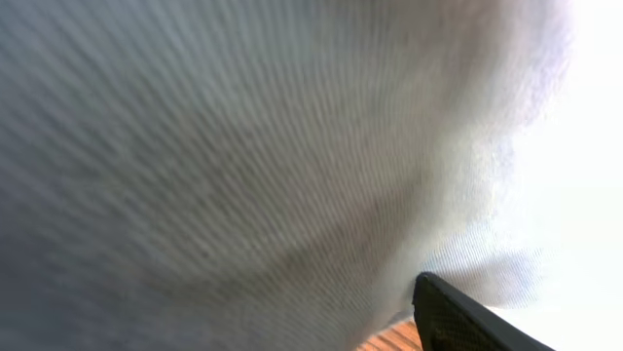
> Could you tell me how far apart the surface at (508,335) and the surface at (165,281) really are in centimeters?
6.4 cm
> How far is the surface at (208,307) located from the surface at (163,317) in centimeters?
0.8 cm
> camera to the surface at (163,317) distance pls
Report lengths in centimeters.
5.7 cm
